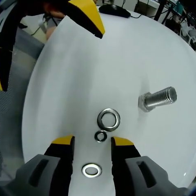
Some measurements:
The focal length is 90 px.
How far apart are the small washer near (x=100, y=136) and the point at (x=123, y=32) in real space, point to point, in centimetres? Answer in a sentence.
Between the small washer near (x=100, y=136) and the point at (x=123, y=32), the distance is 23.6 cm.
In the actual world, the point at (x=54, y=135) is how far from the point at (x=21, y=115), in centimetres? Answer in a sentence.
Going straight from the point at (x=54, y=135) to the point at (x=21, y=115) covers 9.4 cm.
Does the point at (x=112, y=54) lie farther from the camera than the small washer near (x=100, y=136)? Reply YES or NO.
YES
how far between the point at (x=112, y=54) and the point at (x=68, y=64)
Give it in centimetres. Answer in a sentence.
Going straight from the point at (x=112, y=54) to the point at (x=68, y=64) covers 8.6 cm.
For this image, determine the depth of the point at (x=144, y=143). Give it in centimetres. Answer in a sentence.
Relative to the camera, the point at (x=144, y=143) sits at a depth of 12.3 cm.
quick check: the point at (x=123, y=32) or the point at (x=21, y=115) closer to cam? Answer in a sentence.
Of the point at (x=123, y=32) and the point at (x=21, y=115), the shallower in depth is the point at (x=21, y=115).
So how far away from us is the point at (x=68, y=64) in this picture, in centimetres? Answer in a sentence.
The camera is separated from the point at (x=68, y=64) by 14.7 cm.
